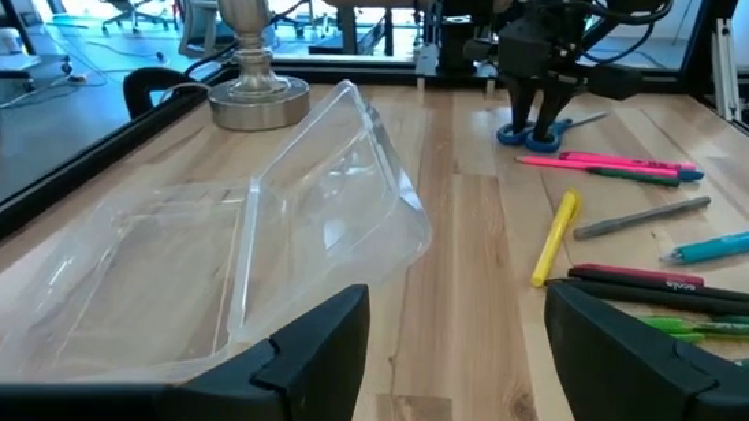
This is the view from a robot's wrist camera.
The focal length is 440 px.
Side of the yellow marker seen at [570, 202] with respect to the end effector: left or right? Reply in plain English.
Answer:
Should be right.
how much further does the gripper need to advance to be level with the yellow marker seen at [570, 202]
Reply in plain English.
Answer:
Looks like 10.8 inches.
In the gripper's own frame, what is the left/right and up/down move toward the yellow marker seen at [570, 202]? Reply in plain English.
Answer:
The gripper should go 4.7 inches to the right and 2.2 inches down.
